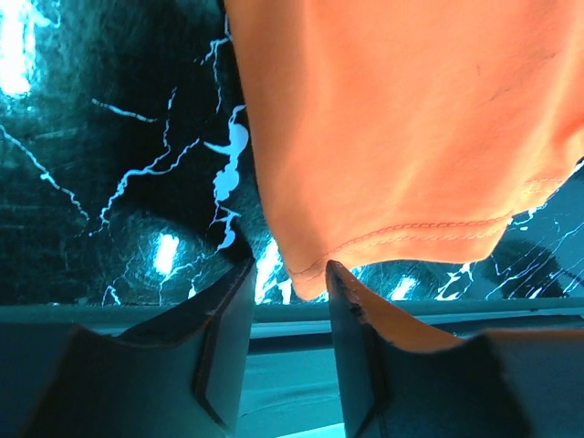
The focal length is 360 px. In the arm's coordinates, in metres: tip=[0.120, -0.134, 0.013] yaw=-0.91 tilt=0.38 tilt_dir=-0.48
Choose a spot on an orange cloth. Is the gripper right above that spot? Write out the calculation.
Orange cloth: at (416, 122)
Where the gripper would land: (288, 268)
Gap right in the picture ≈ 0.049 m
Gap up in the picture ≈ 0.057 m
Picture right, in the arm's axes = (cos(yaw), sin(yaw)) = (cos(-0.91), sin(-0.91)) = (0.614, -0.790)
Picture up, in the arm's axes = (-sin(yaw), cos(yaw)) = (0.790, 0.614)
Move = gap right × picture right + gap up × picture up = 0.049 × (0.614, -0.790) + 0.057 × (0.790, 0.614) = (0.075, -0.004) m
New position = tip + move = (0.120, -0.134) + (0.075, -0.004) = (0.195, -0.138) m
Distance to move = √(0.075² + (-0.004)²) = 0.075 m
Lined up (within 0.02 m)? 0.075 ≥ 0.02, so no
